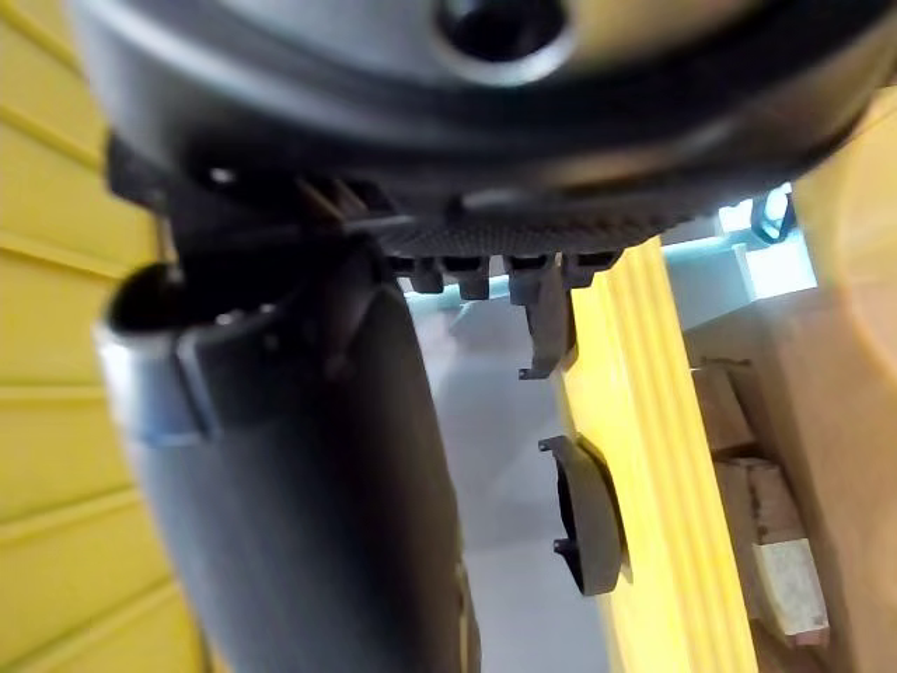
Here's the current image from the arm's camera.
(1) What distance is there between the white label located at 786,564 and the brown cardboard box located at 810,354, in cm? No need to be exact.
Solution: About 23 cm
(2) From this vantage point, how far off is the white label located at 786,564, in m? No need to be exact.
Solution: About 0.44 m
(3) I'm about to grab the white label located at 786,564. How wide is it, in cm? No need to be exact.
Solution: About 6 cm
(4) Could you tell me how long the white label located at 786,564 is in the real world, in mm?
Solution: About 98 mm
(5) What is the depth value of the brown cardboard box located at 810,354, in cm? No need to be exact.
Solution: About 46 cm
